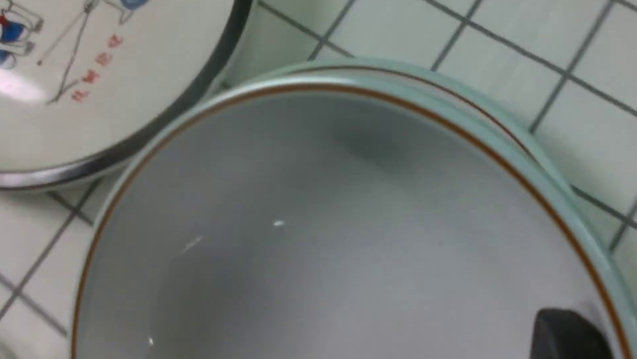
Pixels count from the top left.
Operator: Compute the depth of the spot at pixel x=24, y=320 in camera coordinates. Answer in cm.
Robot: 25.6 cm
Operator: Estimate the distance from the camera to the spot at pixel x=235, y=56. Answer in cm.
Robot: 24.7 cm
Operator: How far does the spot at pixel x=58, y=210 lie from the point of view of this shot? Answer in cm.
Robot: 26.6 cm
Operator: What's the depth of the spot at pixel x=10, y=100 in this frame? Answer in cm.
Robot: 27.7 cm
